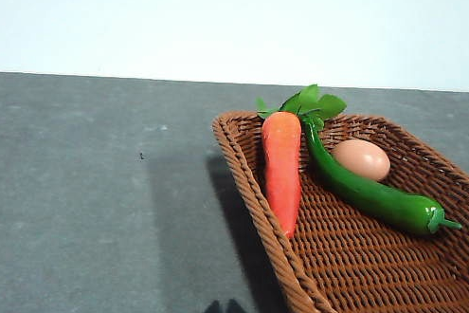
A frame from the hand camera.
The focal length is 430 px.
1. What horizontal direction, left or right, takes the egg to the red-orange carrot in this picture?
left
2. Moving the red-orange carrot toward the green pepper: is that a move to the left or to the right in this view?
right
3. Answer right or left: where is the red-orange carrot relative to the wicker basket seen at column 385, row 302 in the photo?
left
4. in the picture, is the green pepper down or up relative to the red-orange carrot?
down
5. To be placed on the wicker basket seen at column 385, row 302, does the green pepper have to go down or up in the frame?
down
